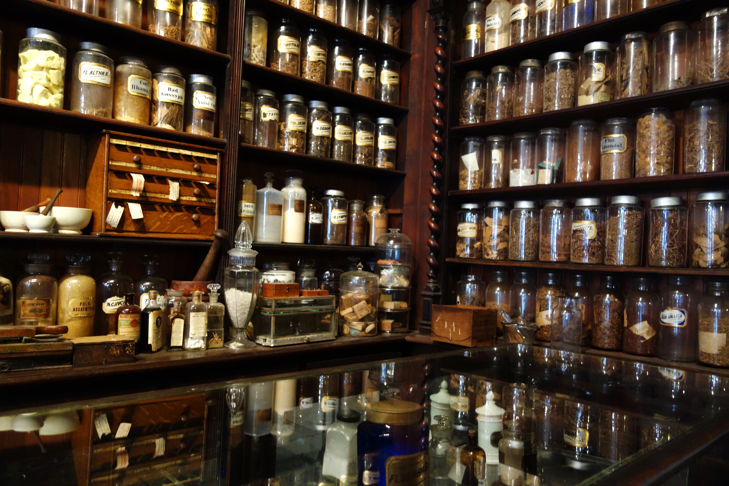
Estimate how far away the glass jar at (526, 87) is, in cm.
262.8
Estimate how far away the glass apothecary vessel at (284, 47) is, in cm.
241.0
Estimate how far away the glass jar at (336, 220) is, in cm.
277.5
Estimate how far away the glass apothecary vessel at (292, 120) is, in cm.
243.9
